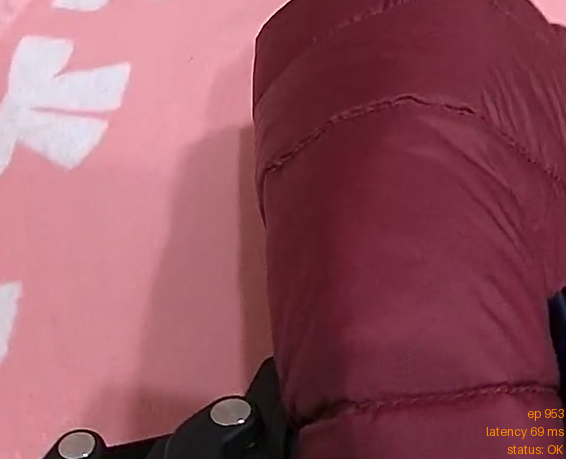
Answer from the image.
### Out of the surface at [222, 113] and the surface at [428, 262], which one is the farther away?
The surface at [222, 113]

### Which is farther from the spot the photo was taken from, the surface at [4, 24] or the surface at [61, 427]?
The surface at [4, 24]

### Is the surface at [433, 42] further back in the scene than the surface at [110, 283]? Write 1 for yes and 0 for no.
0

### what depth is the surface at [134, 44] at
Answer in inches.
12.1 inches

